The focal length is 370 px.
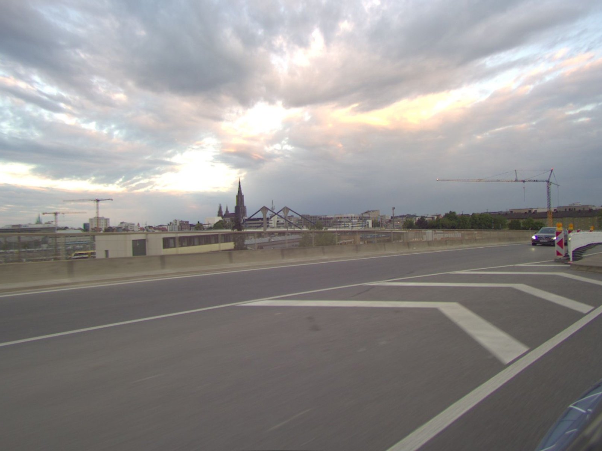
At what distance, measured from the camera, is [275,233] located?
18171 mm

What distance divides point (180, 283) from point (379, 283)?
5.01m

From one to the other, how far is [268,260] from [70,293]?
719 cm

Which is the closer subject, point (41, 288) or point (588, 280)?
point (41, 288)

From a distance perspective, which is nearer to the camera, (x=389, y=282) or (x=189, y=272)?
(x=389, y=282)

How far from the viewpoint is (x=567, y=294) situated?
8480 millimetres

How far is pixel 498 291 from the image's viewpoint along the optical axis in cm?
865

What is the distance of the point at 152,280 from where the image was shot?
9.65 m

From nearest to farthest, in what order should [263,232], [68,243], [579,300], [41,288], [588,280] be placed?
[579,300]
[41,288]
[588,280]
[68,243]
[263,232]

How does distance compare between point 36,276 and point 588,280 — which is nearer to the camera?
point 36,276

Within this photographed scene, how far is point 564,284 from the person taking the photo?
986cm

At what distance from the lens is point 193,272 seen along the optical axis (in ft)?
36.6

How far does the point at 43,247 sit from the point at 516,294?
1285cm

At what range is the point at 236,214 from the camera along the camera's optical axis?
49952mm

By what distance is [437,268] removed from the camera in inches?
511

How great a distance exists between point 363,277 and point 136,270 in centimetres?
641

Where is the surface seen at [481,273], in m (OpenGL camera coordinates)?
(5.45, -1.42, -11.68)

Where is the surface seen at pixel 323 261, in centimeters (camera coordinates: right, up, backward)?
(90, -138, -1518)

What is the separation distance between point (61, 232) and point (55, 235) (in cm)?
19

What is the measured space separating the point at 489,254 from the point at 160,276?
54.6 feet

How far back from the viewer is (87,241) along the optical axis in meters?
11.9

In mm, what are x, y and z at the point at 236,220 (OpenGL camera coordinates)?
(-8712, 600, -49756)

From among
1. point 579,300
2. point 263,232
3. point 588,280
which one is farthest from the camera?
point 263,232
